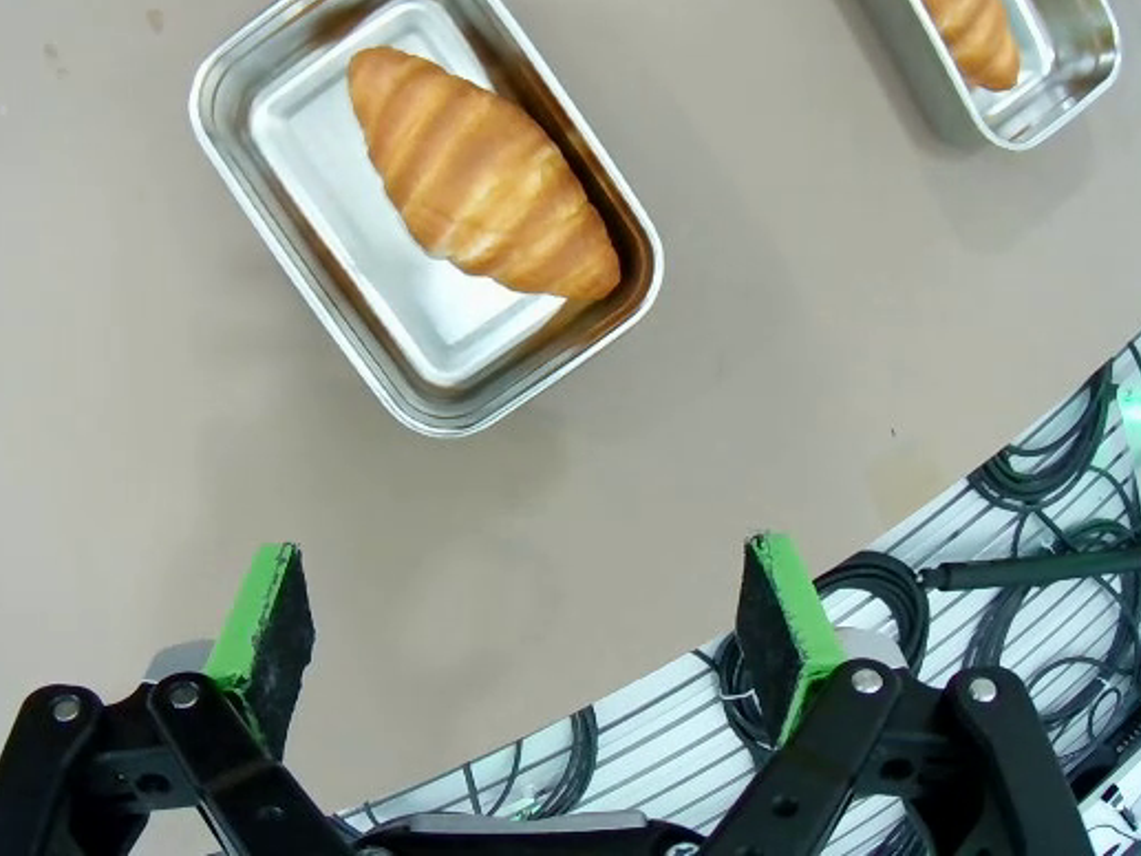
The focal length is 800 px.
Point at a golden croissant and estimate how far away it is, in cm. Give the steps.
Position in the image: (477, 177)
Edges: (393, 48), (549, 291)
Apparent size = √((549 - 393)² + (291 - 48)²) = 289 px
Physical size ≈ 12.3 cm
Depth = focal length · physical size / apparent size = 800 · 12.3 / 289 = 34.0 cm
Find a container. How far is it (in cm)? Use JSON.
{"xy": [451, 349], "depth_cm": 36.5}
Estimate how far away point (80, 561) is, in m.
0.372
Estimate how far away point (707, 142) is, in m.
0.359
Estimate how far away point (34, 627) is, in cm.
37.6
